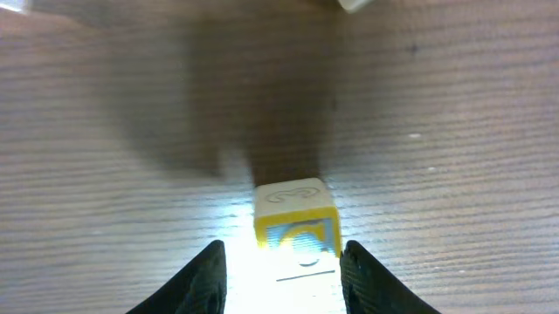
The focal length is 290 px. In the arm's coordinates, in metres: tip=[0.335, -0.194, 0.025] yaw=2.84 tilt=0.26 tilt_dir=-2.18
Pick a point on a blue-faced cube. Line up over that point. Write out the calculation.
Blue-faced cube: pixel (295, 210)
Spot straight below the gripper: (278, 257)
Offset right in the image ≈ 0.005 m
Offset up in the image ≈ 0.016 m
Image right, in the arm's axes = (cos(yaw), sin(yaw)) = (cos(2.84), sin(2.84)) = (-0.955, 0.297)
Image up, in the arm's axes = (-sin(yaw), cos(yaw)) = (-0.297, -0.955)
Move = offset right * image right + offset up * image up = 0.005 * (-0.955, 0.297) + 0.016 * (-0.297, -0.955) = (-0.010, -0.014) m
New position = tip + move = (0.335, -0.194) + (-0.010, -0.014) = (0.325, -0.208) m
Length of the move = sqrt((-0.010)^2 + (-0.014)^2) = 0.017 m
Lined up before moving (within 0.02 m)? 0.017 < 0.02, so yes
